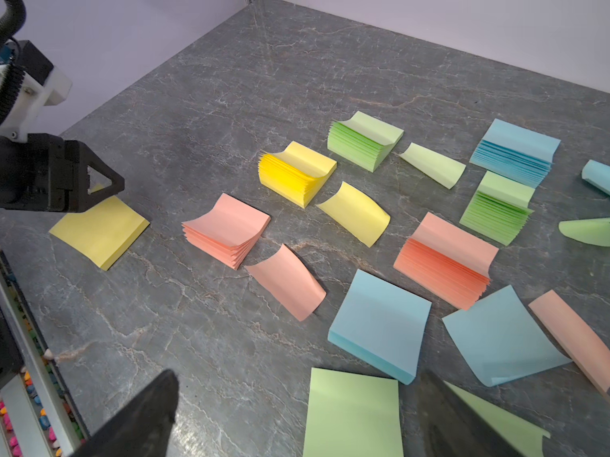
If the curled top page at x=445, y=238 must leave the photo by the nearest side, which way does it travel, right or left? right
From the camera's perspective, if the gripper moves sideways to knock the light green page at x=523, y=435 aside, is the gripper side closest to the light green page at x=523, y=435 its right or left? right
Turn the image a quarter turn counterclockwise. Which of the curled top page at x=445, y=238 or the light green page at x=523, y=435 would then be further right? the light green page
